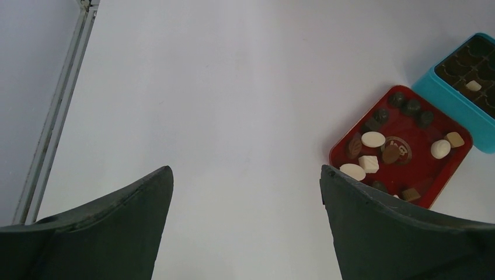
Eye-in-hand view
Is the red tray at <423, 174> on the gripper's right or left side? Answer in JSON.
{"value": "right"}

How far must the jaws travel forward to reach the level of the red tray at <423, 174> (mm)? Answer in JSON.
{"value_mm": 141}

